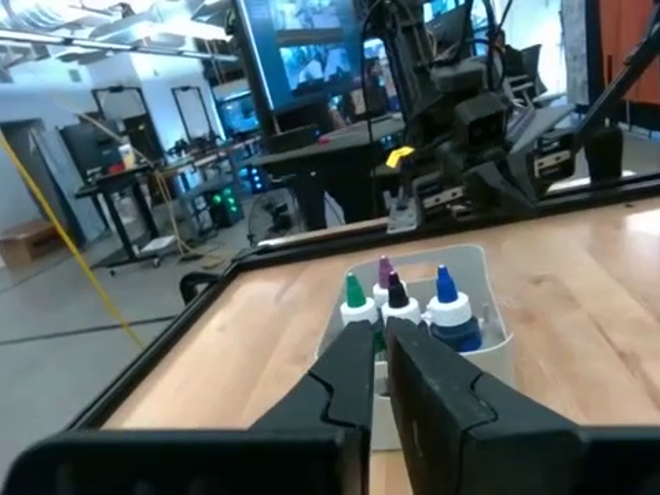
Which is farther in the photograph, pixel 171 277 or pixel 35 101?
pixel 35 101

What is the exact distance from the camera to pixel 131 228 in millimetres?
5220

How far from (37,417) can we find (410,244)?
7.577 ft

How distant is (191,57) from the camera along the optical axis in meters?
5.313

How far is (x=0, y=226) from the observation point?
564.7cm

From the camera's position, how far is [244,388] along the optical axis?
464 millimetres

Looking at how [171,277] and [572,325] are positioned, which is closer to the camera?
[572,325]

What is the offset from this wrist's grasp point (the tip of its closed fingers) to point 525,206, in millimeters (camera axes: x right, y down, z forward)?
(183, -60, 329)

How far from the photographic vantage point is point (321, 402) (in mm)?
65

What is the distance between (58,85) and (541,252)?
242.27 inches

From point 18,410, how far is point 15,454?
1.566 ft

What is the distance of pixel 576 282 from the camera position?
0.491m

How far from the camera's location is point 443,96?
533 millimetres

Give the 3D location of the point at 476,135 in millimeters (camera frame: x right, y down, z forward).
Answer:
(160, -123, 487)

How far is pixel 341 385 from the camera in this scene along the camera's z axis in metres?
0.070

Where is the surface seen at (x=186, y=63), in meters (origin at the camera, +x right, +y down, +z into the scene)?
(-1.792, -2.290, 5.571)

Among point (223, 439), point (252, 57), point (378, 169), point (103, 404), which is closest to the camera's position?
point (223, 439)

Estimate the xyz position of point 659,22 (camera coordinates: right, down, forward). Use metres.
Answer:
(0.459, -0.313, 0.614)

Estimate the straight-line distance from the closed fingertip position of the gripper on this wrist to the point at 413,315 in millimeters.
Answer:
216

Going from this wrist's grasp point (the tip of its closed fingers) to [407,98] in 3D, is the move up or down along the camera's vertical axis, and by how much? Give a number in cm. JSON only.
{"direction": "up", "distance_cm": 23.6}

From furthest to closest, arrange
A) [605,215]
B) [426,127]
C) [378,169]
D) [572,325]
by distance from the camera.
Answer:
1. [378,169]
2. [605,215]
3. [426,127]
4. [572,325]

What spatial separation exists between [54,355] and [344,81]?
263.7 cm

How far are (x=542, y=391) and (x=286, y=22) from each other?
131.9 centimetres

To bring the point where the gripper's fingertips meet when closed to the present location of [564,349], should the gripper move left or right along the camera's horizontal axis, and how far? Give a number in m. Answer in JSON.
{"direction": "right", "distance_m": 0.196}

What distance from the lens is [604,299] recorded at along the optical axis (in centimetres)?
44.5

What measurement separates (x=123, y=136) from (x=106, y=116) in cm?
66.4

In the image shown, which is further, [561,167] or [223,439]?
[561,167]
